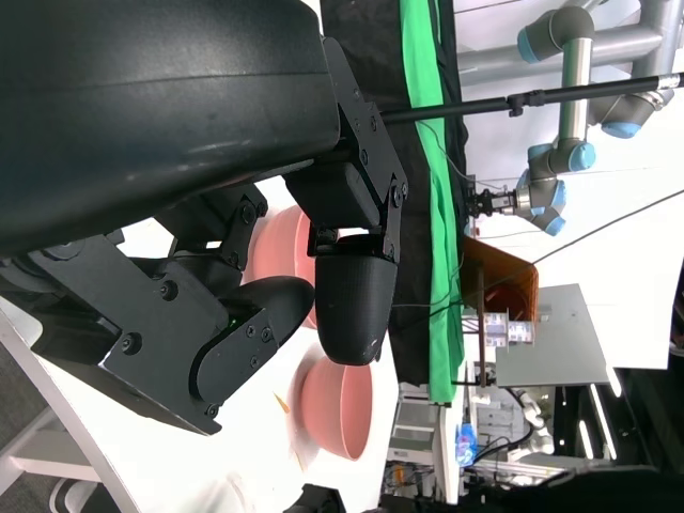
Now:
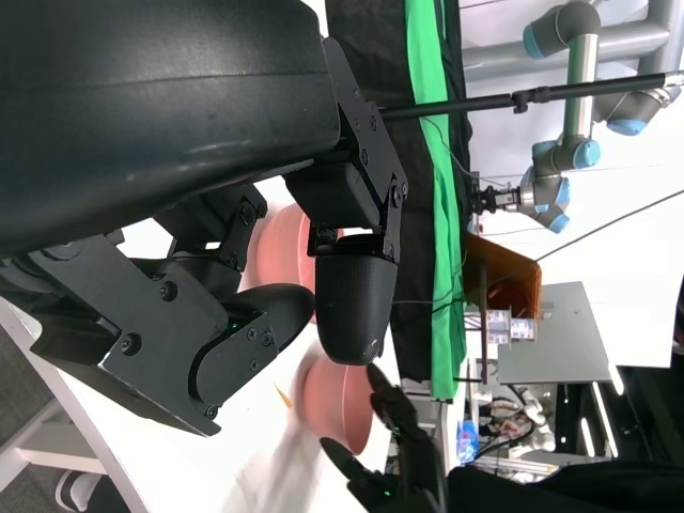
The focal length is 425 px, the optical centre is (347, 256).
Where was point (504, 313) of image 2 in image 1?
[502, 316]
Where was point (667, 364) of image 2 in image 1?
[664, 366]
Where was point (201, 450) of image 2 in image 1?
[198, 457]
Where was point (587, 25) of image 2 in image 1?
[580, 29]
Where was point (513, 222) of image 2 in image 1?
[509, 225]
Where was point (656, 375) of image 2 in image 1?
[654, 377]
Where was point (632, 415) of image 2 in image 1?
[630, 417]
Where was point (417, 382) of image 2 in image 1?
[415, 385]
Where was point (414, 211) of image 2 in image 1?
[410, 214]
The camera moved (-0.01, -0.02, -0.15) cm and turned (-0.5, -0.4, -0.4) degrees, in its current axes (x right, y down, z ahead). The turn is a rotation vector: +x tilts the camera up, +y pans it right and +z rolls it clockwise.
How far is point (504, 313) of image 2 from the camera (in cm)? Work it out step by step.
In image 1: (502, 316)
Lens distortion: small
With the camera's turn undone = (502, 316) rotated by (0.5, 0.4, 0.4) degrees = (505, 313)
Disparity in x = 505 − 504 = 1 px, too small to triangulate
Depth by eye ≈ 108.2 cm
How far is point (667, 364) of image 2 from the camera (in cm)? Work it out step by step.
In image 1: (664, 366)
Lens distortion: small
With the camera's turn undone = (664, 366) rotated by (0.5, 0.4, 0.4) degrees = (667, 365)
Disparity in y = 365 − 364 = 1 px, too small to triangulate
Depth by eye ≈ 226.9 cm
